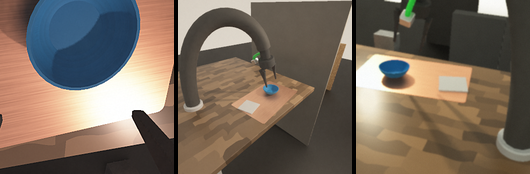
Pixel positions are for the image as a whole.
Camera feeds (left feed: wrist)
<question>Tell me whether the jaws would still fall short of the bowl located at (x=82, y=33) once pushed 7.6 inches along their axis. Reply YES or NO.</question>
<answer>NO</answer>
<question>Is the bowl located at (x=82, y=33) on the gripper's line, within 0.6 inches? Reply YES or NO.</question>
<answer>NO</answer>
